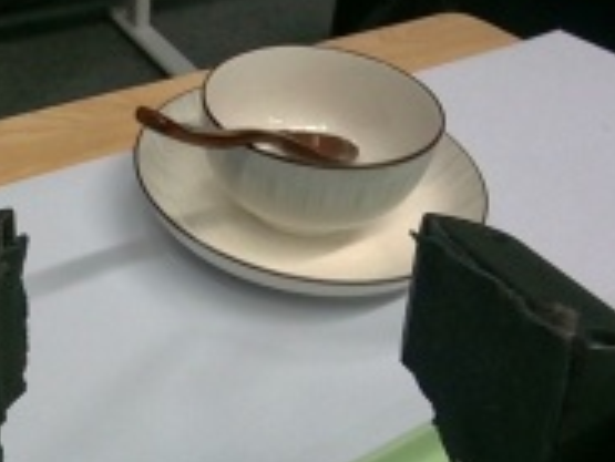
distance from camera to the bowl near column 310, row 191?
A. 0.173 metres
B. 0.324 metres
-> B
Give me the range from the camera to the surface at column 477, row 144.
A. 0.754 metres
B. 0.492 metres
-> B
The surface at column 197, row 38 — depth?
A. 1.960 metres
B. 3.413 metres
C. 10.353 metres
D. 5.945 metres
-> A
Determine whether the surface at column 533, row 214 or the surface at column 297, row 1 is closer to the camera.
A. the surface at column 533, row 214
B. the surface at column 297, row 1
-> A
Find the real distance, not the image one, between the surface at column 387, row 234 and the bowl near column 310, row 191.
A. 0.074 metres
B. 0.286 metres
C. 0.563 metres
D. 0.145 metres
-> A
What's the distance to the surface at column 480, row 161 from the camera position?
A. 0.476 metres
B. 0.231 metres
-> A
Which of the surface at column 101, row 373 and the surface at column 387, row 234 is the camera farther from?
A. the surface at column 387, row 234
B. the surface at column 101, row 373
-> A
